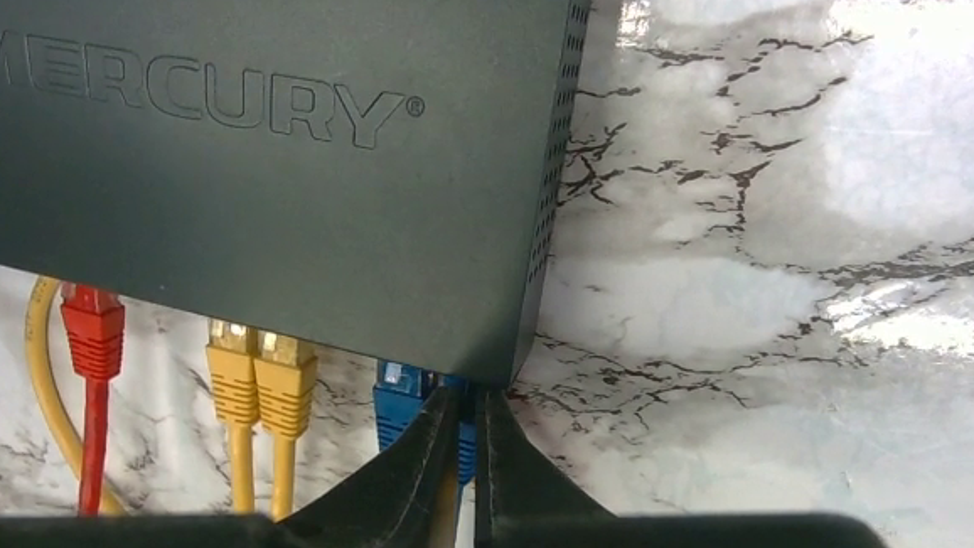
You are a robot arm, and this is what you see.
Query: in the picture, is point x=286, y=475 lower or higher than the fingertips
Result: lower
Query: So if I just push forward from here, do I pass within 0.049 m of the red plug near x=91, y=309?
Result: no
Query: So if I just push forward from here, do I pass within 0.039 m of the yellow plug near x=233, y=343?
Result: no
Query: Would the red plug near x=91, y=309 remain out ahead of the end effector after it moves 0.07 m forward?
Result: no
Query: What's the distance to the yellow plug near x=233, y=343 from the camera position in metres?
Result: ~0.164 m
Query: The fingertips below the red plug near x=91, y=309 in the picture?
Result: yes
